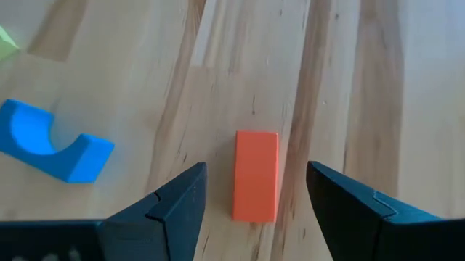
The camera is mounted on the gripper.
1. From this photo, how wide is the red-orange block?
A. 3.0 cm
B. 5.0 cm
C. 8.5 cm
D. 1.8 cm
A. 3.0 cm
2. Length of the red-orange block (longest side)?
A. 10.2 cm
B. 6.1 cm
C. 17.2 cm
B. 6.1 cm
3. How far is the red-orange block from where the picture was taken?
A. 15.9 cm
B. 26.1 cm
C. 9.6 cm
A. 15.9 cm
